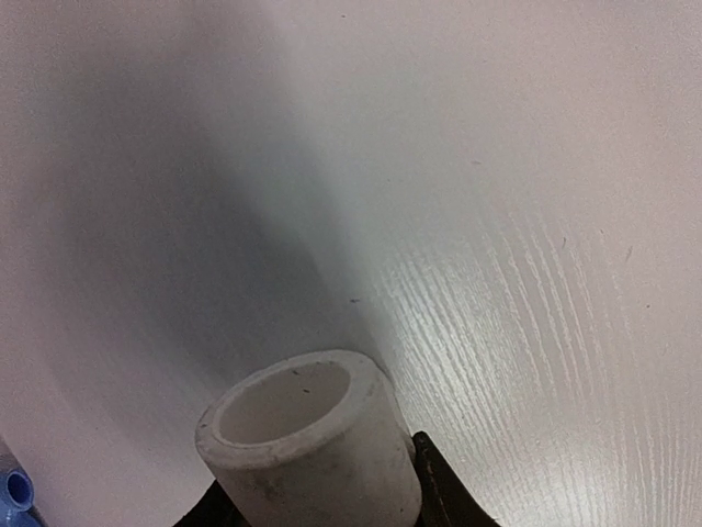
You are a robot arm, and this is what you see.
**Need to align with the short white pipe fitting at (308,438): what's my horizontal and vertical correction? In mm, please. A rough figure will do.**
left by 6 mm / up by 37 mm

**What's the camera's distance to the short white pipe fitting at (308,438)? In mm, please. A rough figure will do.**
55 mm

